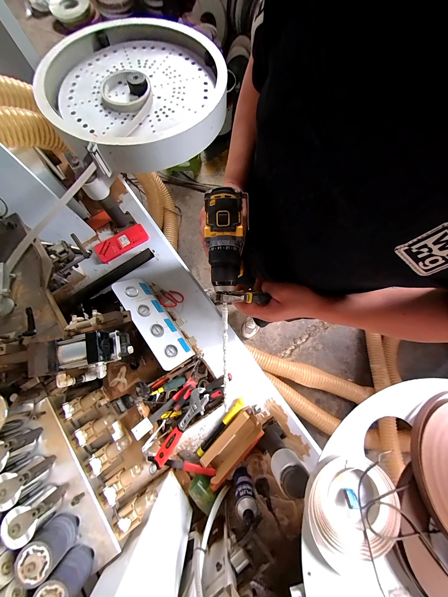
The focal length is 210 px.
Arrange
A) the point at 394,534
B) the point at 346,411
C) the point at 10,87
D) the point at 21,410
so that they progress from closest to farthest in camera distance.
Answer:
1. the point at 394,534
2. the point at 21,410
3. the point at 10,87
4. the point at 346,411

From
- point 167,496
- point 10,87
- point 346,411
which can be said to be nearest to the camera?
point 167,496

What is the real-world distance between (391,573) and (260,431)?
1.293 feet

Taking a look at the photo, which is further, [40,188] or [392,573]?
[40,188]

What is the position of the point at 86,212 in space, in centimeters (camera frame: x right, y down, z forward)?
(-64.6, -40.5, 97.2)

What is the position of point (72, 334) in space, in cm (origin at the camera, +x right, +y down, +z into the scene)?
(-43.5, 10.3, 59.6)

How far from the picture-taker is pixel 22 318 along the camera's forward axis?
563 mm

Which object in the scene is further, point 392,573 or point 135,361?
point 135,361

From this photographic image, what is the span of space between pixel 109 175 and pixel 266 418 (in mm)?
1068

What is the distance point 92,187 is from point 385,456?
193.3 centimetres

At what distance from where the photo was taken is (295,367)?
4.312 ft

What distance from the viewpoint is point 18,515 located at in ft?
1.343

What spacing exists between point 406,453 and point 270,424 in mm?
1052

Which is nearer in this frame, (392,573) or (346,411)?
(392,573)

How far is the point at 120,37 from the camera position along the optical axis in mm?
903

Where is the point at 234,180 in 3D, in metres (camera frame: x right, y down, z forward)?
(0.018, -0.204, 0.360)

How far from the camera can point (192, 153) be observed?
744 millimetres

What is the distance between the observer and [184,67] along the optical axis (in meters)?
0.811

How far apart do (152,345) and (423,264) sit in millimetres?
687

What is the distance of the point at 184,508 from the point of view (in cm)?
65.7

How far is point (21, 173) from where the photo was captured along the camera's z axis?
657 mm

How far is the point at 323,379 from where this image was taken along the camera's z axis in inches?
51.83

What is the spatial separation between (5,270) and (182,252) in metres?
1.114
